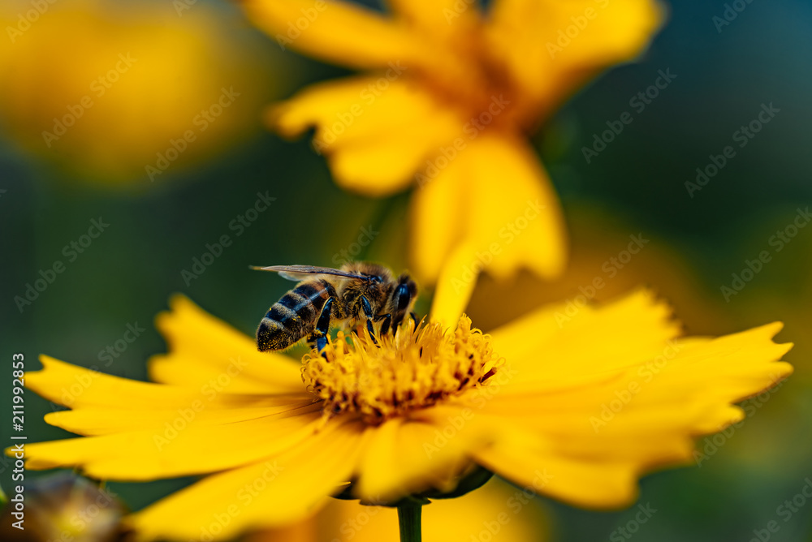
[request] How far back from the lens is the bee near [334, 303]?
[reply] Roughly 10.6 centimeters
[request] What is the depth value of the spot at pixel [321, 131]?
[reply] Roughly 12.7 centimeters
[request] What's the depth of the spot at pixel [792, 458] in this frame?
[reply] Roughly 12.6 centimeters
[request] What's the camera's distance to the spot at pixel [600, 25]?
[reply] Roughly 12.6 centimeters
[request] Camera-to-spot at pixel [542, 1] range?
[reply] Roughly 12.7 centimeters
